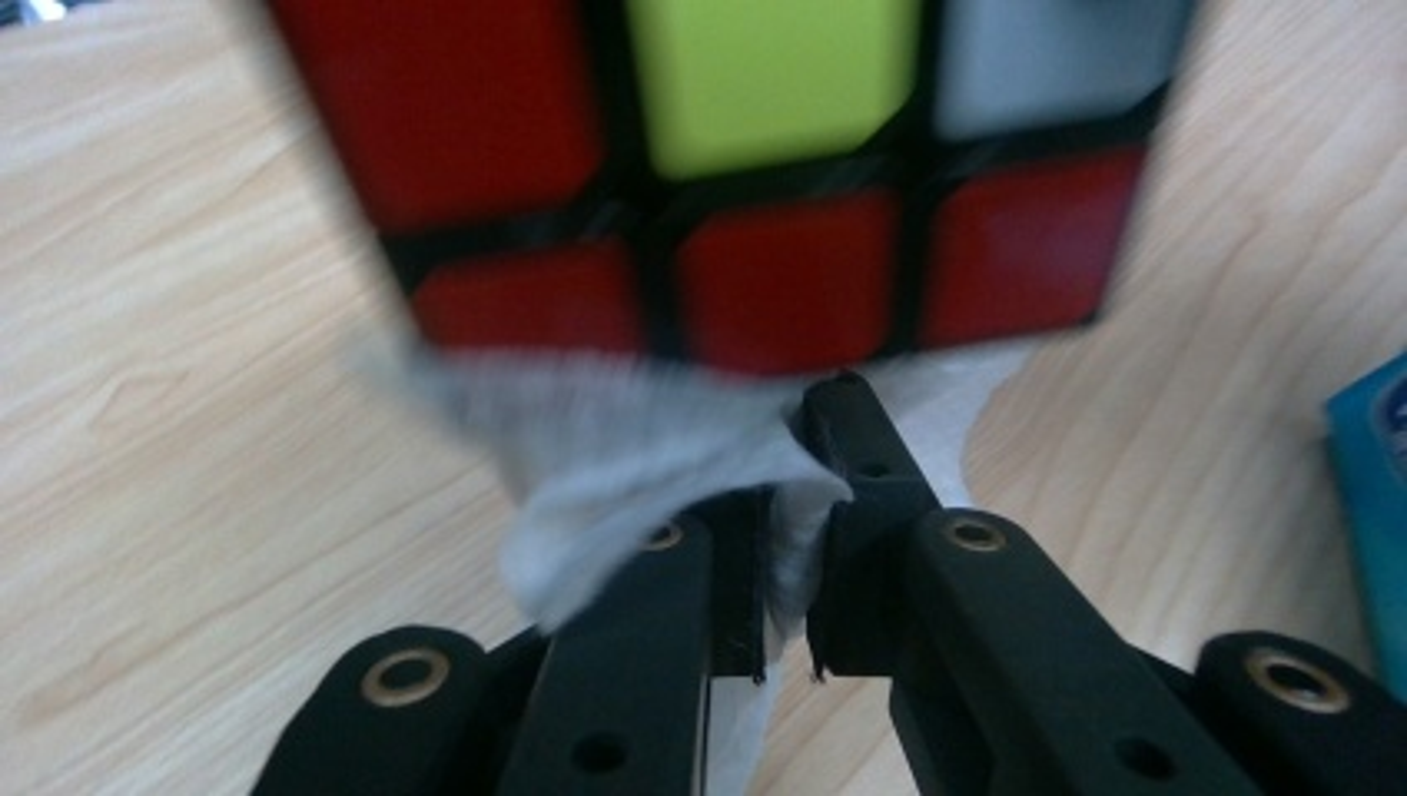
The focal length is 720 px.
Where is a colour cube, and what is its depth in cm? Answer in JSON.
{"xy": [748, 187], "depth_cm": 4.1}
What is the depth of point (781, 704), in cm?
13.0
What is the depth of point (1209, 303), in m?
0.19
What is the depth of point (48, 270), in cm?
18.6
